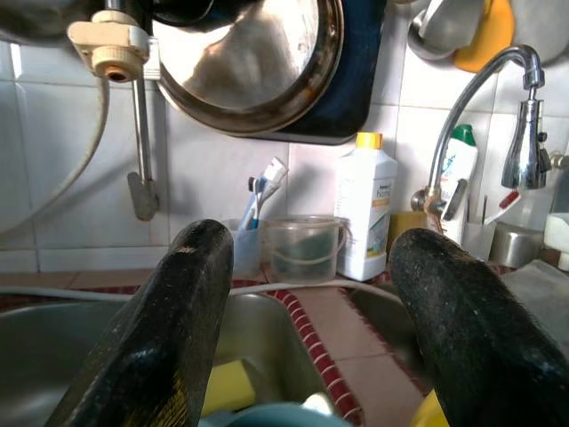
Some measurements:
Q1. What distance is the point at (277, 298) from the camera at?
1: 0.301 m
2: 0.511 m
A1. 2: 0.511 m

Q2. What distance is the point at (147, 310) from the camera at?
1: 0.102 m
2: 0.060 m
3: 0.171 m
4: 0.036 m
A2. 2: 0.060 m

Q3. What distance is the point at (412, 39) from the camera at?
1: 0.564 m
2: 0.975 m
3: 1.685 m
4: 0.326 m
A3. 1: 0.564 m

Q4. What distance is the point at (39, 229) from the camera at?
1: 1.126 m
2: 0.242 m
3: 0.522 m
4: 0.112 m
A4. 3: 0.522 m

